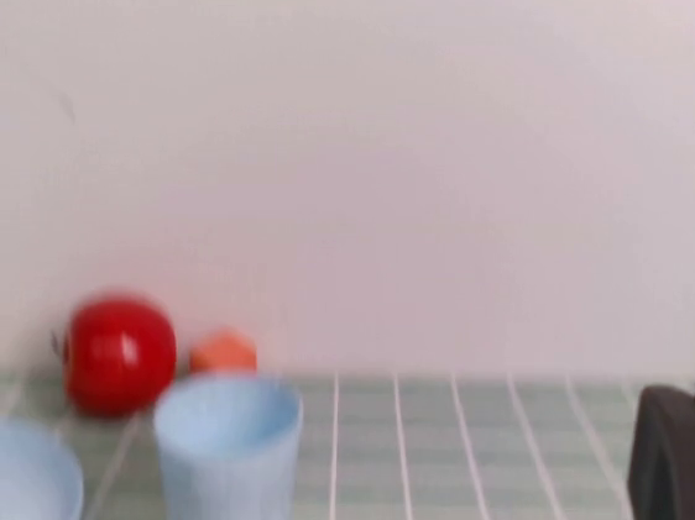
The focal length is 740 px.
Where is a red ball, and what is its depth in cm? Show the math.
Pixel: (118, 355)
Endpoints: (120, 295), (120, 418)
Size in the image = 418 - 295 = 123 px
Actual size ≈ 8.8 cm
Depth = focal length × actual size / size in the image = 740 × 8.8 / 123 = 52.9 cm
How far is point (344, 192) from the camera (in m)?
0.581
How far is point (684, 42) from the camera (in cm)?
55.4
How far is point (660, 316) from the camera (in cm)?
63.9
